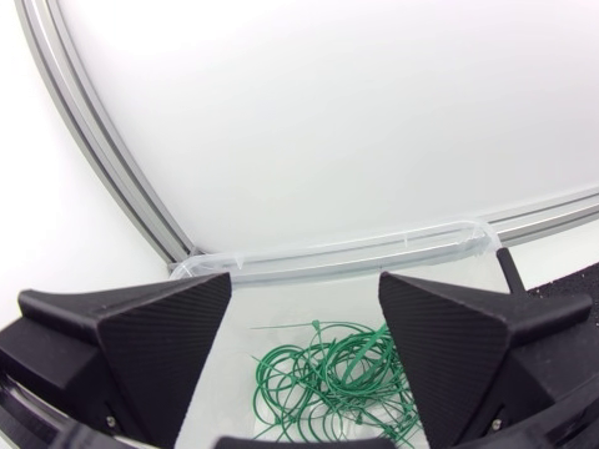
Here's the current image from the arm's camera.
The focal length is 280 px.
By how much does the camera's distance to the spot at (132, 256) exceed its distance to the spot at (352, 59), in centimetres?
11 centimetres.

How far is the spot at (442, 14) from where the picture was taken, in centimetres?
18 centimetres.

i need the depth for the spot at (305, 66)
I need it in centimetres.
24 centimetres.

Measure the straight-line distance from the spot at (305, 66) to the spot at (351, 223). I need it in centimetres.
22 centimetres.

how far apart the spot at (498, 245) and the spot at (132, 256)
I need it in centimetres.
42 centimetres.

